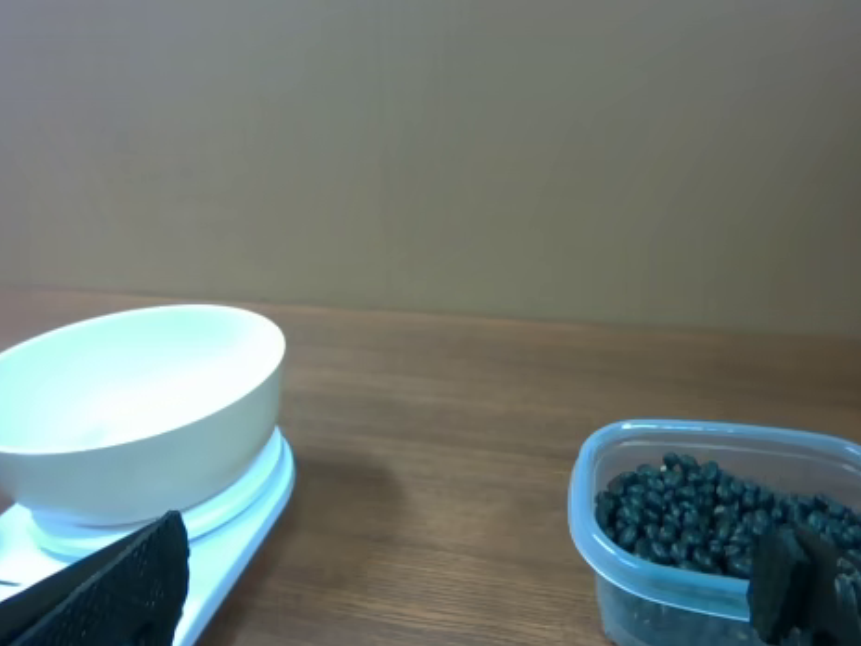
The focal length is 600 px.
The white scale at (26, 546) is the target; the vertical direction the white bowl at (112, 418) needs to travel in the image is down.
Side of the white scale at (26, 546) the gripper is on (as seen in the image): right
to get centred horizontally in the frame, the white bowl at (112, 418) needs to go right.
